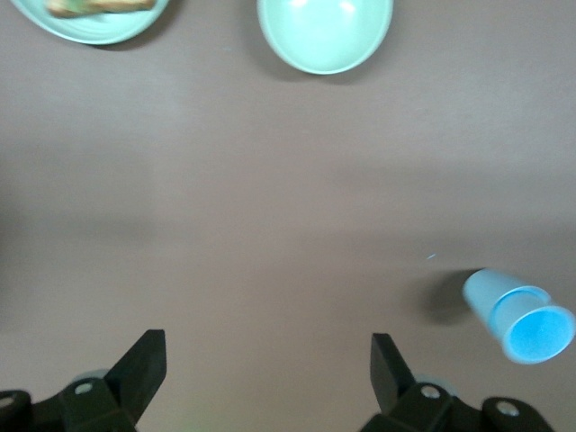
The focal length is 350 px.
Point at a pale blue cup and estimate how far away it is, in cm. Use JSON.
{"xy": [533, 328], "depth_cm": 41.5}
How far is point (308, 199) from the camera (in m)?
0.465
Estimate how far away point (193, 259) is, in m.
0.483
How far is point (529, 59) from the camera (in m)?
0.425
